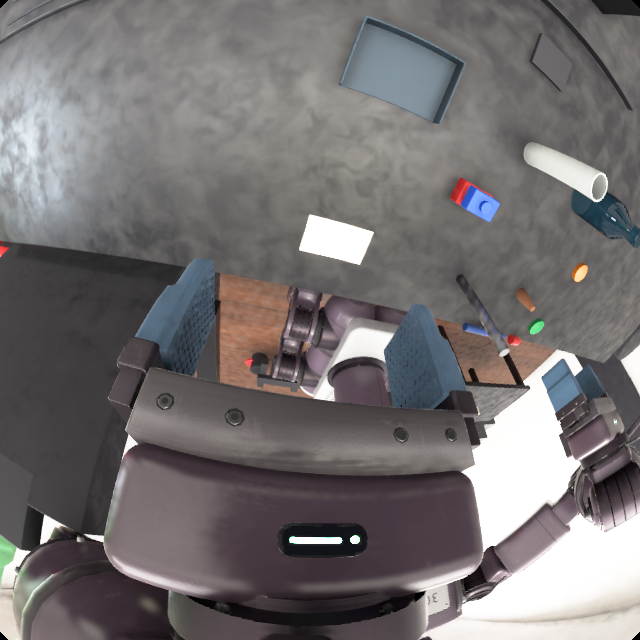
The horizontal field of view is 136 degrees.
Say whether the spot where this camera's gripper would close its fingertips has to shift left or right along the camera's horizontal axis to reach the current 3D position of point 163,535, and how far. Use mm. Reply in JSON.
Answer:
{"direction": "left", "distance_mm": 25}

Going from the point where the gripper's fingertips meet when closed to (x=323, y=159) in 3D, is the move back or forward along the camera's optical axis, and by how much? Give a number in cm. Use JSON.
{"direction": "forward", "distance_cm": 14.6}

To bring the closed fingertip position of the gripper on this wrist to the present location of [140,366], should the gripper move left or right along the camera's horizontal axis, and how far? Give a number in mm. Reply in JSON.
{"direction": "left", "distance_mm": 46}

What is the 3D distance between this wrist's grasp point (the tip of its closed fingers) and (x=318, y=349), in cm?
71.8

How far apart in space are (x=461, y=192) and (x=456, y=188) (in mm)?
14

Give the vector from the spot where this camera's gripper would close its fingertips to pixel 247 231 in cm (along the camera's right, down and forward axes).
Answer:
(-9.3, -11.5, 20.9)

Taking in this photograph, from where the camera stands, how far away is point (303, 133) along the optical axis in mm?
254

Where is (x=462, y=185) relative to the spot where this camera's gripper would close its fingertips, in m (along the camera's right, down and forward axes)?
(0.186, -0.167, 0.149)

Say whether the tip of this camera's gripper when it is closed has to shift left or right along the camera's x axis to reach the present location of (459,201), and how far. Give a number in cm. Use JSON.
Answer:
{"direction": "right", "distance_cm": 18.5}

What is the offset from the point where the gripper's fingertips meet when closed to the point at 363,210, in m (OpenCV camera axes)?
(0.061, -0.137, 0.194)

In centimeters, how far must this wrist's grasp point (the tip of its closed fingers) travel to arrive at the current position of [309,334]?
64.0

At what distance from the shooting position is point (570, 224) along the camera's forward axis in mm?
313

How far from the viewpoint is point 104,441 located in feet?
0.691

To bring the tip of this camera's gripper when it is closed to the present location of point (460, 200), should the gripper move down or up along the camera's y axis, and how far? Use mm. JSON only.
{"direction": "up", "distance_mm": 149}

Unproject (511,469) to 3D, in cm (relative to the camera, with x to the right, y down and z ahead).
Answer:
(201.9, 157.6, 202.3)

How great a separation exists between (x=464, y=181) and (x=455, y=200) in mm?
29

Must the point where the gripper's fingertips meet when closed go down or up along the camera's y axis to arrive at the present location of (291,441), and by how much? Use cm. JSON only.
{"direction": "down", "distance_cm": 3.3}

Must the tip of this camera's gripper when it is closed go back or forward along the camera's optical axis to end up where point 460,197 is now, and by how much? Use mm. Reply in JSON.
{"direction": "forward", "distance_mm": 157}

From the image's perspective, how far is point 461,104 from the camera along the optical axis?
8.53 inches

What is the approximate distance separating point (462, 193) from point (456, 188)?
1.4cm
